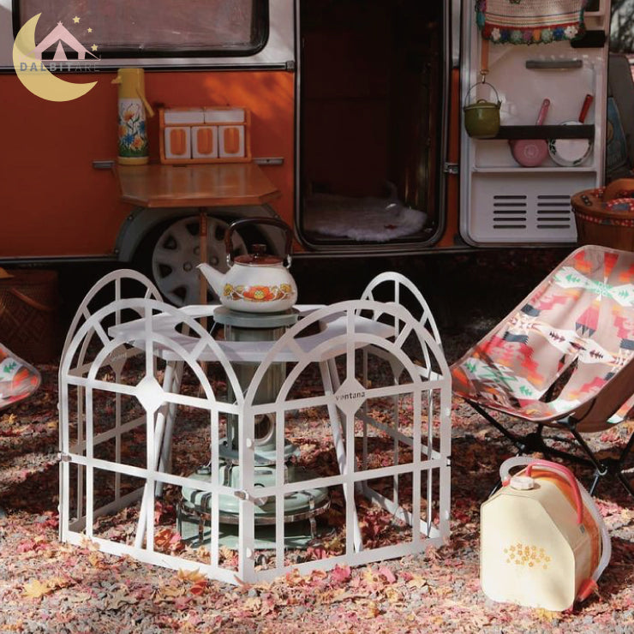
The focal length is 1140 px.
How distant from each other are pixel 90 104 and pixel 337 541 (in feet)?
10.3

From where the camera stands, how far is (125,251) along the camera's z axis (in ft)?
19.5

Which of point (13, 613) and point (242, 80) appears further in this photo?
point (242, 80)

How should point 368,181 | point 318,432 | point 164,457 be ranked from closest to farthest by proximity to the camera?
point 164,457, point 318,432, point 368,181

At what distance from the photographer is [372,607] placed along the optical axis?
3.35 meters

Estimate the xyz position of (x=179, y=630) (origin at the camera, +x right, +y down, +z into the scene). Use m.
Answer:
(-0.39, 0.89, 3.24)

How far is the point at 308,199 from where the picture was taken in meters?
7.68

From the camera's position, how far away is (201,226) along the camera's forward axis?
206 inches

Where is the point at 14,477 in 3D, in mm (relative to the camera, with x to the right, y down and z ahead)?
(-1181, 628, 4453)

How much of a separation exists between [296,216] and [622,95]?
10.5ft

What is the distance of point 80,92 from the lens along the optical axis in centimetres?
598

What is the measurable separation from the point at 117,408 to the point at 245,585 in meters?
0.96

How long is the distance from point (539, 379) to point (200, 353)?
154 centimetres

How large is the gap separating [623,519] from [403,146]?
4.20 meters

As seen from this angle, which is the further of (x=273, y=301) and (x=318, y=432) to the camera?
(x=318, y=432)

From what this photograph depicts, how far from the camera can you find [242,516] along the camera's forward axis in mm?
3404

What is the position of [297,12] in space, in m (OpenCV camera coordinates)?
(-0.10, -1.60, 5.98)

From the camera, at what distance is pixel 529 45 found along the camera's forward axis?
6.15 meters

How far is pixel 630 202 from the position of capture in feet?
18.6

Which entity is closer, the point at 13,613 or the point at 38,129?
the point at 13,613

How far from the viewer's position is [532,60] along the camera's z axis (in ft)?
20.2

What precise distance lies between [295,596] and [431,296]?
3.68 meters

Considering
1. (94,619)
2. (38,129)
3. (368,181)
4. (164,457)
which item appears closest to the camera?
(94,619)
